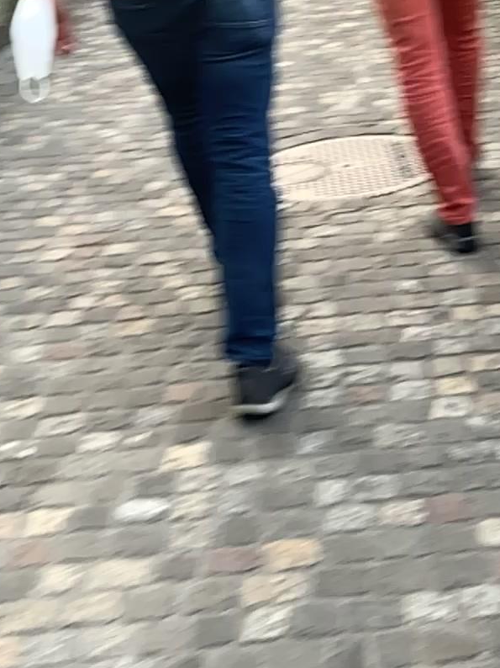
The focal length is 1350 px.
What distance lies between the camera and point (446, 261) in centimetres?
368

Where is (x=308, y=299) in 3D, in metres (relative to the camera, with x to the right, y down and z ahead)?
(0.15, -0.09, 3.56)

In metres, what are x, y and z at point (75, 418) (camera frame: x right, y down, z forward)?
(-0.39, 0.19, 3.13)

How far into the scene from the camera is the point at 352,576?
243 cm

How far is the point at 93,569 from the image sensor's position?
2560mm

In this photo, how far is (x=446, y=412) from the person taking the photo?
292cm

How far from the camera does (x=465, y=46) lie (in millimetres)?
3716

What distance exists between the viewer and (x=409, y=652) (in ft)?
7.28

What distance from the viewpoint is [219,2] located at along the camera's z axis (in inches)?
112

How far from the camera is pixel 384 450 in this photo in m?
2.81

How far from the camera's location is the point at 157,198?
448 cm
